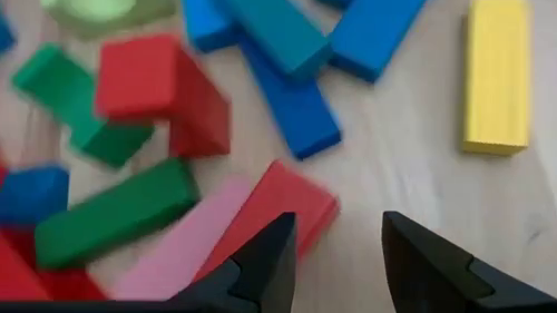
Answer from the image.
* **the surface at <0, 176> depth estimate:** 19 cm
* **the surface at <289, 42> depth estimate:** 16 cm
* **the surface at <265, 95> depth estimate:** 17 cm
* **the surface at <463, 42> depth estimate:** 17 cm
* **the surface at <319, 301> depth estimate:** 15 cm
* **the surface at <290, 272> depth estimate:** 9 cm
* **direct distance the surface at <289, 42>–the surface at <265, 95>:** 3 cm
